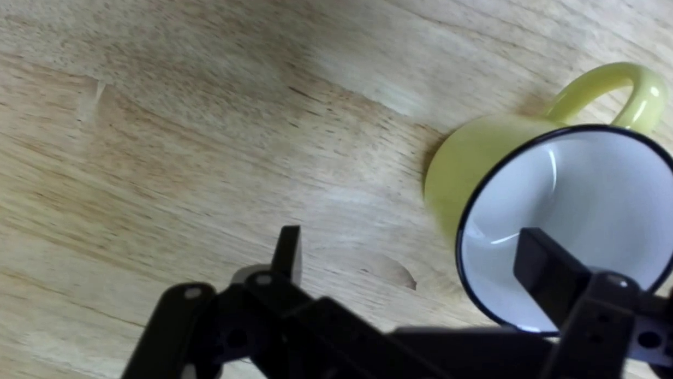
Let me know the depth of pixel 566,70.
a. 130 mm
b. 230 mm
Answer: b. 230 mm
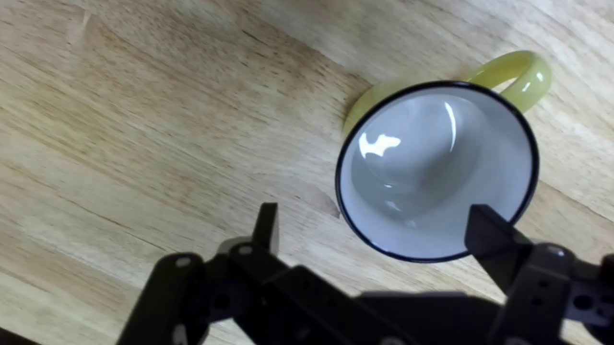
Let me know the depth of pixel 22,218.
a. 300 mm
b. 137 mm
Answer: a. 300 mm
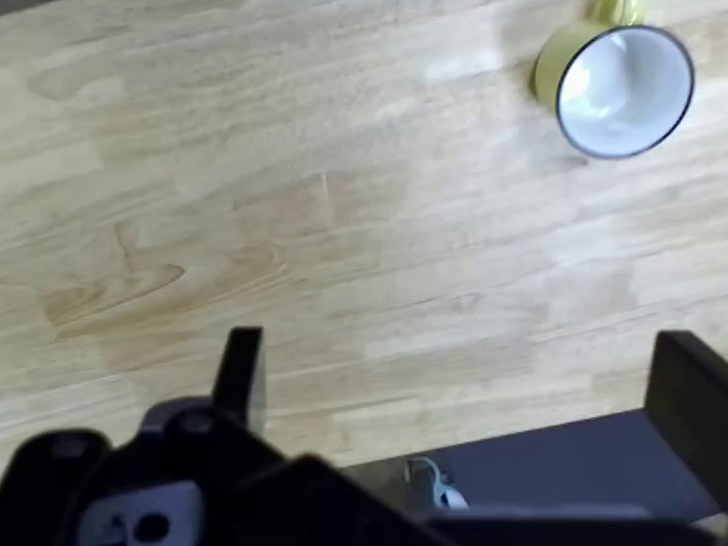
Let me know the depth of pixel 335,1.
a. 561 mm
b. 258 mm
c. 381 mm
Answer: a. 561 mm
